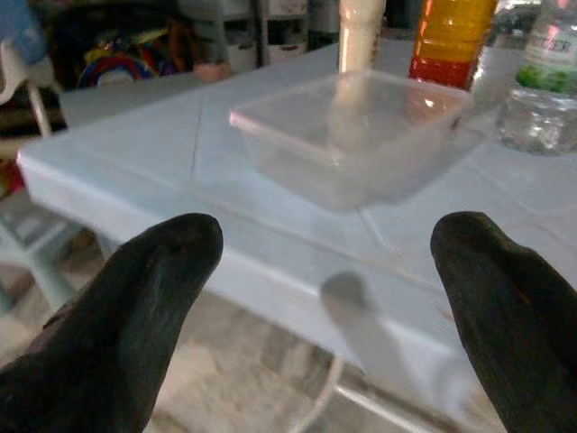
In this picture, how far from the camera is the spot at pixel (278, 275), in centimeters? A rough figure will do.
18 centimeters.
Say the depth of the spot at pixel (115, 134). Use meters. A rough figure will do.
0.33 meters.
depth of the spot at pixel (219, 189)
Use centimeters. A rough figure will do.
25 centimeters.
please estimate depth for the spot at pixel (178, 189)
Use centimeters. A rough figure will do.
25 centimeters.
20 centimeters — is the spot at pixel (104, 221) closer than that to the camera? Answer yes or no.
No.
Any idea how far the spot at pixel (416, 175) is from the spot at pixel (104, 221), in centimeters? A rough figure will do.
22 centimeters.
